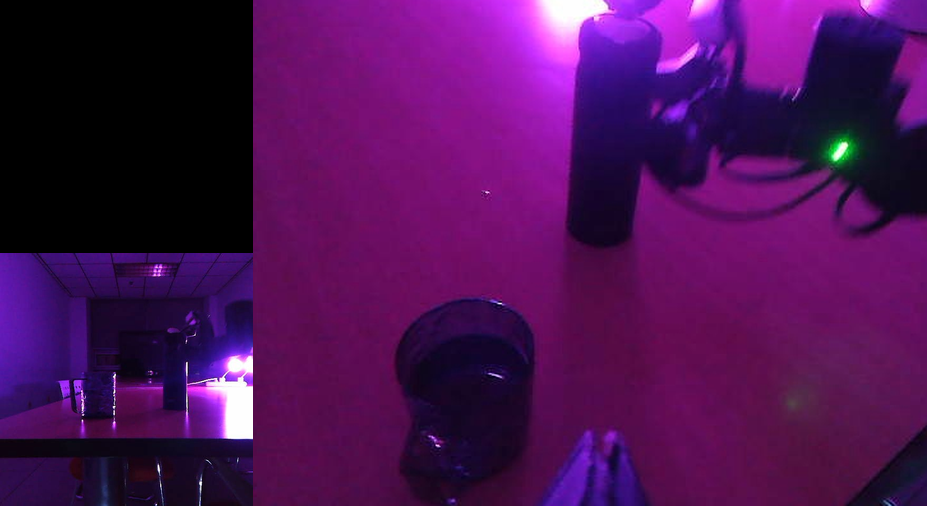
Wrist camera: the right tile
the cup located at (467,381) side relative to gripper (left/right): left
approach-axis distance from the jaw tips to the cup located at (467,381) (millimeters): 234
